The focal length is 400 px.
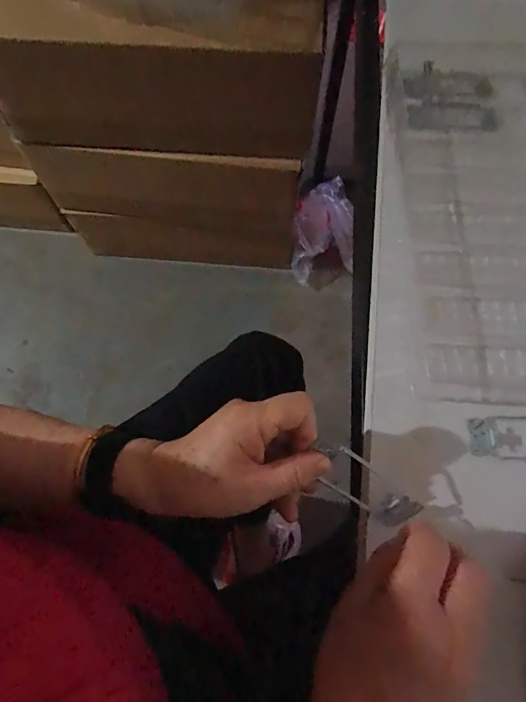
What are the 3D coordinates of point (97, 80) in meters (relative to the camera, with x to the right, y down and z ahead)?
(-0.301, -0.491, 0.731)

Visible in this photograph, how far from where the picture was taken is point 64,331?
1230 millimetres

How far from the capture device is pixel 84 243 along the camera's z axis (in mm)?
1216

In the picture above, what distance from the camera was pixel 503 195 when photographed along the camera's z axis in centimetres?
43.9

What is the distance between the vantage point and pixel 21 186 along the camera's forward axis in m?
1.12

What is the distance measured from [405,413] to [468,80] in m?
0.42

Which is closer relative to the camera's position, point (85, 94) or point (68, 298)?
point (85, 94)

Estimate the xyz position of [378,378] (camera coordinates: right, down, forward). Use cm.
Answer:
(10.8, 2.6, 37.5)

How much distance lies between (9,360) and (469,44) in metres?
1.31

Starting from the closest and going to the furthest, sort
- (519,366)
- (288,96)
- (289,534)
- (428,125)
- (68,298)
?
(519,366)
(428,125)
(288,96)
(289,534)
(68,298)

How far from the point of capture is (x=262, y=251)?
3.766 ft

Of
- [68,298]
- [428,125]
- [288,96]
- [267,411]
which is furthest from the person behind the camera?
[68,298]

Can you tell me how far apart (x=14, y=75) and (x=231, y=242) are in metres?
0.58

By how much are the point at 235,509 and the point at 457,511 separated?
7.50 inches

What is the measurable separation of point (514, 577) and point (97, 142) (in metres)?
0.99

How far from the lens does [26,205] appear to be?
118.7 centimetres

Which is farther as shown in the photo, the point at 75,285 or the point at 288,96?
the point at 75,285

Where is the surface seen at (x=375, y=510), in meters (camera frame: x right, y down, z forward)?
(0.092, 0.130, 0.327)

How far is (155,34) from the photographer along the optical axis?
67.7 centimetres

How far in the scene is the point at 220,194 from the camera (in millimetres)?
976

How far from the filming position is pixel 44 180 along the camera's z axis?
38.54 inches

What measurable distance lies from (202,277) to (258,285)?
0.582 feet
